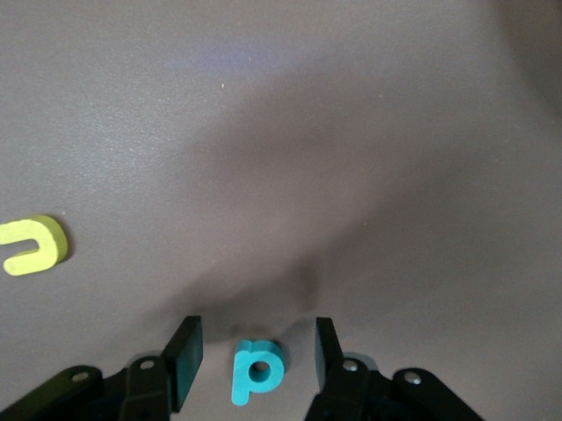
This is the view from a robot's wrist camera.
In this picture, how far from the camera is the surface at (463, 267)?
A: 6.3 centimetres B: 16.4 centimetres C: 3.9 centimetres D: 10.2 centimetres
B
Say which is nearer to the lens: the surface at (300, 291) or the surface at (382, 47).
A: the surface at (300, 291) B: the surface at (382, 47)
B
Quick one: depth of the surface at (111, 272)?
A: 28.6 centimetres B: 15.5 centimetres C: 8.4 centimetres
B
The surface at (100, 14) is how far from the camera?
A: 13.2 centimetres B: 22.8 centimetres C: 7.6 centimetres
A
